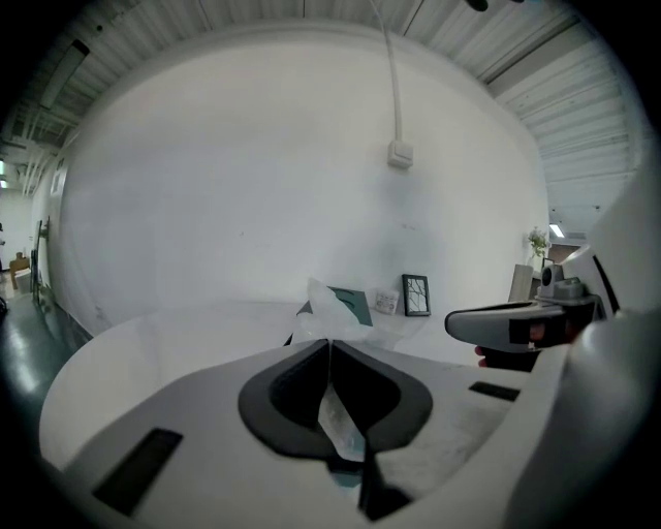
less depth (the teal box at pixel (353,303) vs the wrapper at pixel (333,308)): The wrapper
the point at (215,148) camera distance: 400 millimetres
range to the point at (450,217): 543 millimetres
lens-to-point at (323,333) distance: 114 millimetres
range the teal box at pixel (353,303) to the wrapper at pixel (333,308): 281 millimetres
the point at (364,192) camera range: 490 millimetres
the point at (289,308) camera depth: 471 millimetres
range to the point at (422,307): 509 millimetres
